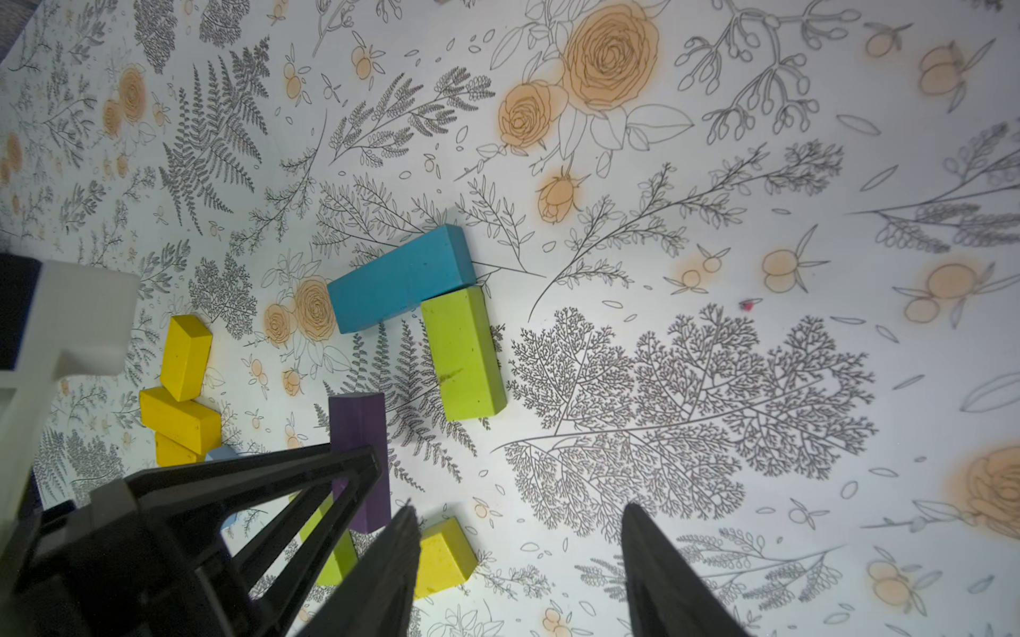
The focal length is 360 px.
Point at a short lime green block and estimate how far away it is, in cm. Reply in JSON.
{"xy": [455, 315], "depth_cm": 17.7}
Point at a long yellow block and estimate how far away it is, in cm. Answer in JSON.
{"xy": [186, 421], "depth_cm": 29.0}
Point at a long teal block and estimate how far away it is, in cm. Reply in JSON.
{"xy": [426, 268], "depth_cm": 18.0}
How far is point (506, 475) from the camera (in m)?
0.19
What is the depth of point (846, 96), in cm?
12.2
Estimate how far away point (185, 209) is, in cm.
28.3
